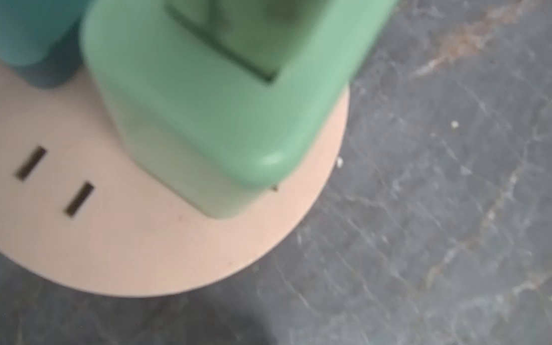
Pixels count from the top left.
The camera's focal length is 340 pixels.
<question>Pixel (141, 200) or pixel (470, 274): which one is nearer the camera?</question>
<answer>Pixel (141, 200).</answer>
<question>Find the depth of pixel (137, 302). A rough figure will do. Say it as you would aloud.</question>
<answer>Nine centimetres.</answer>
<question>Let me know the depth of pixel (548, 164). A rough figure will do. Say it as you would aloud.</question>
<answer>Fourteen centimetres.</answer>
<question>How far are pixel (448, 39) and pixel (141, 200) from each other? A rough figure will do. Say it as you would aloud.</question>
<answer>Thirteen centimetres.</answer>
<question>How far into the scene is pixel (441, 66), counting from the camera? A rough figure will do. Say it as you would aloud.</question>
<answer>Fourteen centimetres.</answer>
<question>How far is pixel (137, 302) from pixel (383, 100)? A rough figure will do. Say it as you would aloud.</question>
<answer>Ten centimetres.</answer>
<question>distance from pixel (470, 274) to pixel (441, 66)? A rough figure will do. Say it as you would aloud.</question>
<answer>Seven centimetres.</answer>
